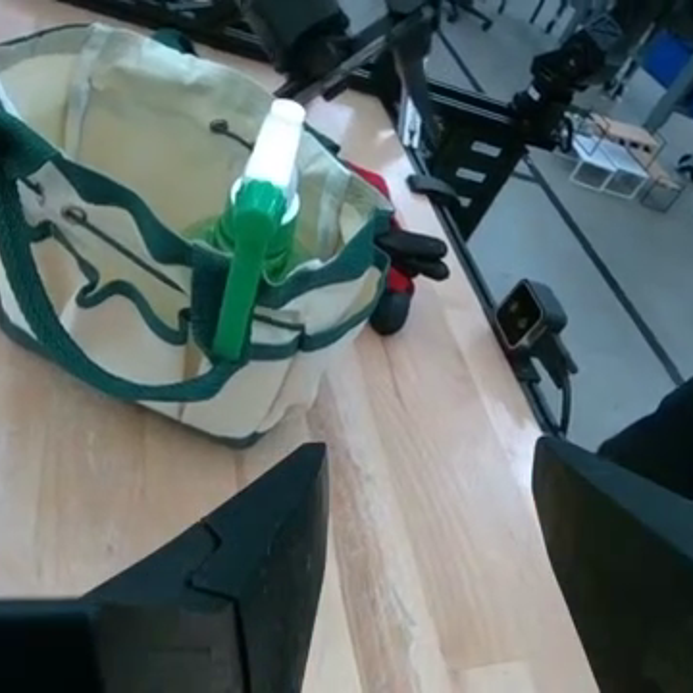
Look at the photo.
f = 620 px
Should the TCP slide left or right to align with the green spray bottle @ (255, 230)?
Left.

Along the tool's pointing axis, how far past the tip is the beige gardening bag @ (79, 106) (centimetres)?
25.2 cm.

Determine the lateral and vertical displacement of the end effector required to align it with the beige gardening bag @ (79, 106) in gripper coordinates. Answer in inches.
6.4 in to the left and 2.6 in up.

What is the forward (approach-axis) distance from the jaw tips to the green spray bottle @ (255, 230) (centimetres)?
9.9 cm.

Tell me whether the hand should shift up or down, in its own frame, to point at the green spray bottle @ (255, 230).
Up.

